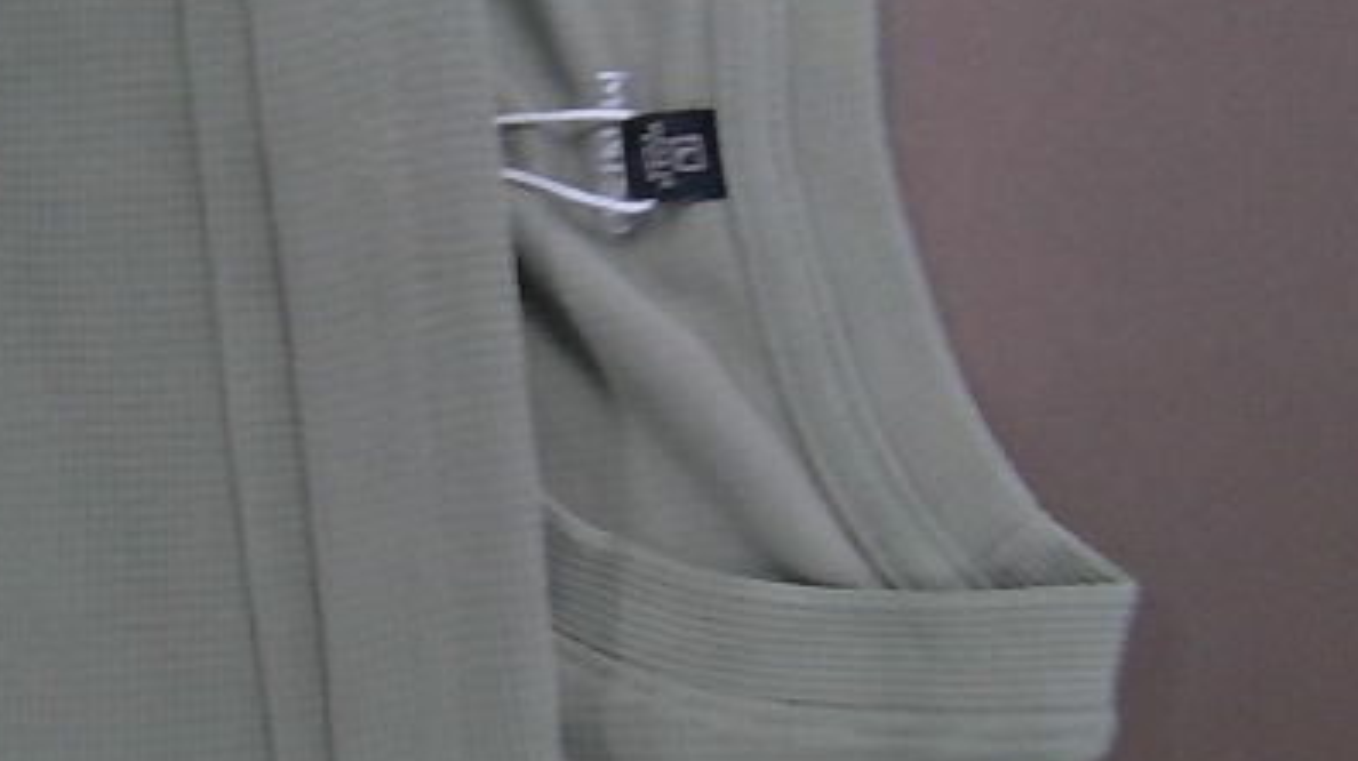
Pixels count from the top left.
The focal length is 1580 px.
### What's the actual width across the tag?
15 millimetres

### What's the camera depth reading for the tag?
248 millimetres

